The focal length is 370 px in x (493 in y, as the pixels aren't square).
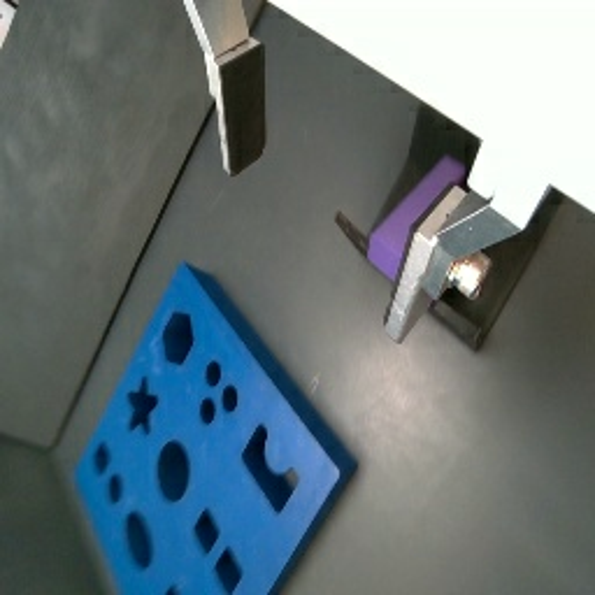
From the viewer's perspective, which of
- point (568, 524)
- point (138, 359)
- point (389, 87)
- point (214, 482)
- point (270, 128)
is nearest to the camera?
point (568, 524)

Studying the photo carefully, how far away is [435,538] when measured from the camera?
0.288 m

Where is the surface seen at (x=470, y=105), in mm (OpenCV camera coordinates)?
(35, -28, 70)

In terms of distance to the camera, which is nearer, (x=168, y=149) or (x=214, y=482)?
(x=214, y=482)

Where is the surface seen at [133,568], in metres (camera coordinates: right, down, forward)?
(-0.154, 0.198, 0.355)

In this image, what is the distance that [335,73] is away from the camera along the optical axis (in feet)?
1.280

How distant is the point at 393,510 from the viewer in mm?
304

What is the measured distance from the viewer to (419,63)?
75 millimetres

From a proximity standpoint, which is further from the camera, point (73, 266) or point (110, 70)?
point (73, 266)

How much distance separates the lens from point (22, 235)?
43.8 centimetres

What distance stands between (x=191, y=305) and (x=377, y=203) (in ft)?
0.653

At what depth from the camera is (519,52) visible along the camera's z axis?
0.060m

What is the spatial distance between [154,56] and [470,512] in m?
0.477

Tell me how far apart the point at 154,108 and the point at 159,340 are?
0.713 ft

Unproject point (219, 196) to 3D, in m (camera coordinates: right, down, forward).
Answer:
(-0.085, -0.094, 0.439)

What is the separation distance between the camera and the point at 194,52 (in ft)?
1.431

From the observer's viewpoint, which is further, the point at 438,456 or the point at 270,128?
the point at 270,128

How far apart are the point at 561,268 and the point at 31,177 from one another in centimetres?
54.3

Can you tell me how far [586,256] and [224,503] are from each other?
0.326 meters

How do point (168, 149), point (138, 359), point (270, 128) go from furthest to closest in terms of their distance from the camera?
point (168, 149), point (270, 128), point (138, 359)

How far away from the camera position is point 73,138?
0.428 metres

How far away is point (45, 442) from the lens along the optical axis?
1.650 feet

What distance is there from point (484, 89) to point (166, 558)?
37.8 centimetres
